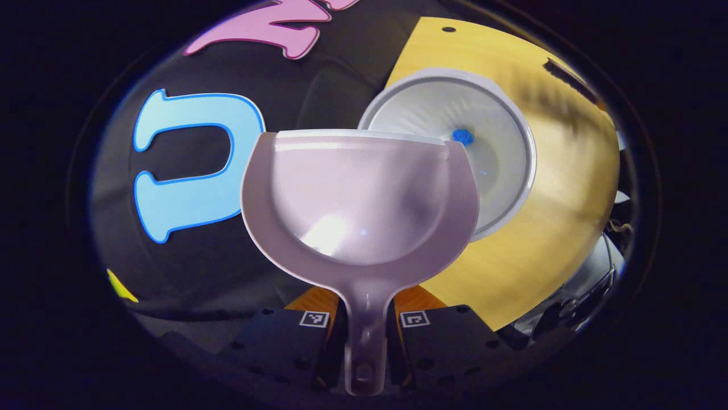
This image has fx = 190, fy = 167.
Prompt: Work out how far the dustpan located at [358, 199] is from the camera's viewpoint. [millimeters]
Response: 135 millimeters.

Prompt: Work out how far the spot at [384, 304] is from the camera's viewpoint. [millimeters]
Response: 99 millimeters.

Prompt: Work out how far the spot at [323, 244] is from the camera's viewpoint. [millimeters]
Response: 139 millimeters.

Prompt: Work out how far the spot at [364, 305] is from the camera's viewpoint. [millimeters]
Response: 101 millimeters.

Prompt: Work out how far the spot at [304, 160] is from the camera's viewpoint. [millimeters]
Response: 135 millimeters.

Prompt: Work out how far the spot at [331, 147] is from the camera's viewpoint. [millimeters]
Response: 132 millimeters.

